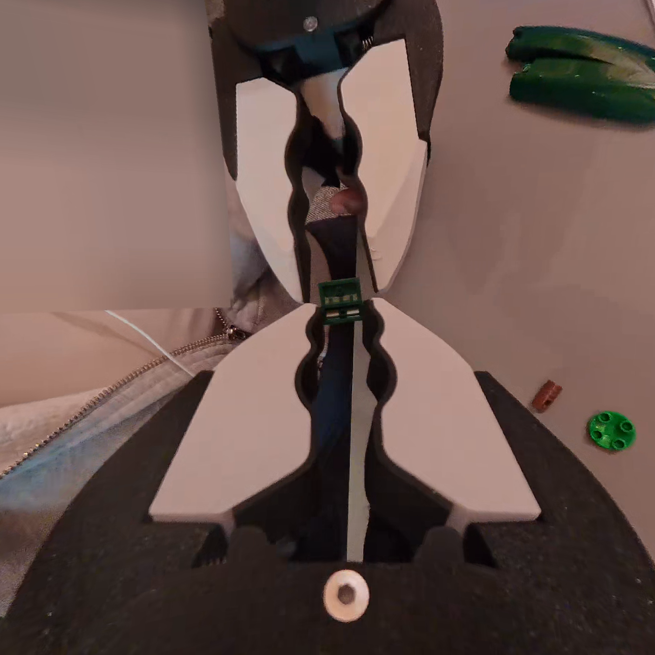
[request] What depth would a depth sensor at the camera report for the grey table located at (531, 276)?
A: 11.0 centimetres
B: 18.3 centimetres
C: 6.5 centimetres
D: 3.9 centimetres
[reply] B
[request] What is the range offset of pixel (422, 90) behind pixel (538, 567)?
A: 0.9 centimetres
B: 1.9 centimetres
C: 4.0 centimetres
D: 8.4 centimetres
[reply] D
[request] Distance to pixel (602, 58) exceeds distance to pixel (254, 417) by how much?
A: 17.3 centimetres
B: 9.2 centimetres
[reply] B
[request] Who's closer to the camera, pixel (463, 436) or pixel (285, 136)?
A: pixel (285, 136)
B: pixel (463, 436)
[reply] B
[request] What's the as-the-crow-flies distance from the grey table located at (531, 276) to pixel (428, 448)?
A: 7.0 centimetres
B: 31.3 centimetres
C: 66.3 centimetres
D: 14.7 centimetres
[reply] D
[request] How far does the camera sit from pixel (428, 448)?
A: 7.2 centimetres
B: 3.7 centimetres
[reply] A
[request] How far is pixel (602, 58) from pixel (254, 417)?
A: 22.8 centimetres
B: 36.6 centimetres
[reply] A
